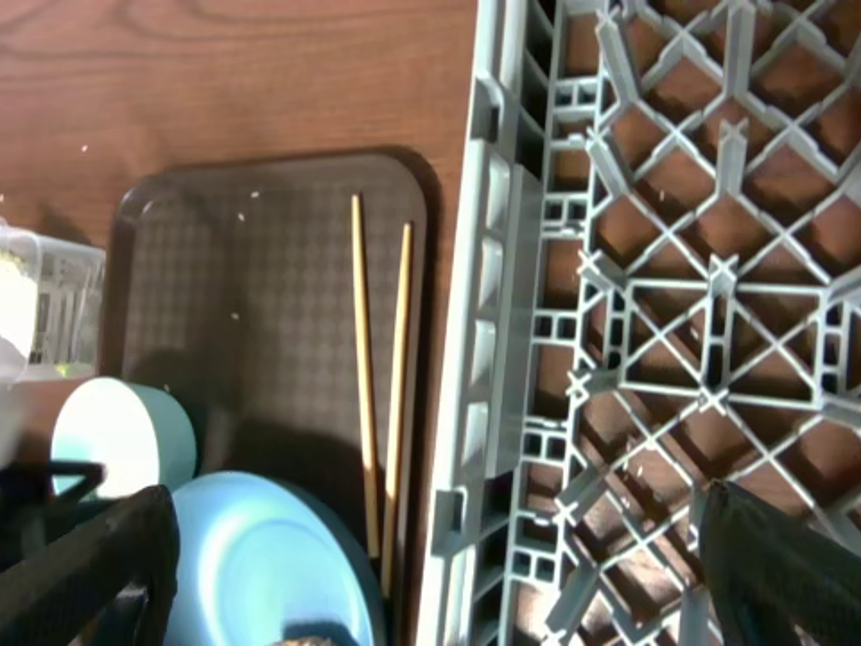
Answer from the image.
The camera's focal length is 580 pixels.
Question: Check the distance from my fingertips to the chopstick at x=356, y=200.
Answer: Approximately 0.328 m.

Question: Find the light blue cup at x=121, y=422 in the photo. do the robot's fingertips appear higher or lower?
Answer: Lower.

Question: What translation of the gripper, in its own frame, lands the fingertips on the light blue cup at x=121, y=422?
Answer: Left 0.247 m, then down 0.182 m, then forward 0.294 m.

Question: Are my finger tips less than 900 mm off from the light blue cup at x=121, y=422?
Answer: yes

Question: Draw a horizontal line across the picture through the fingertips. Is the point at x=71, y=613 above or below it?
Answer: Below.

